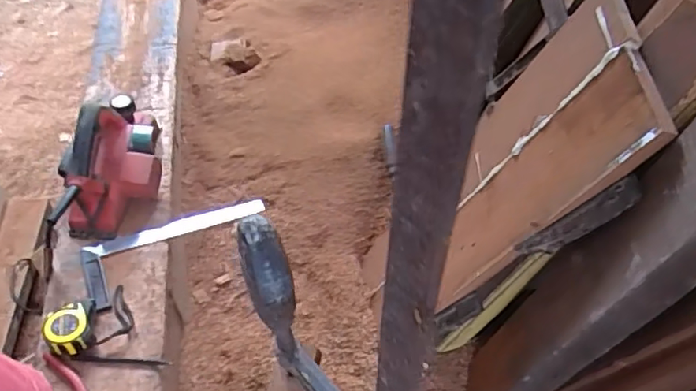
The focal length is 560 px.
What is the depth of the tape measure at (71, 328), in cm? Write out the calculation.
Edges: (70, 303), (70, 356)
True size ≈ 7.8 cm
Apparent size = 356 − 303 = 53 px
Distance from the camera = focal length × true size ÷ apparent size = 560 × 7.8 ÷ 53 = 82.4 cm
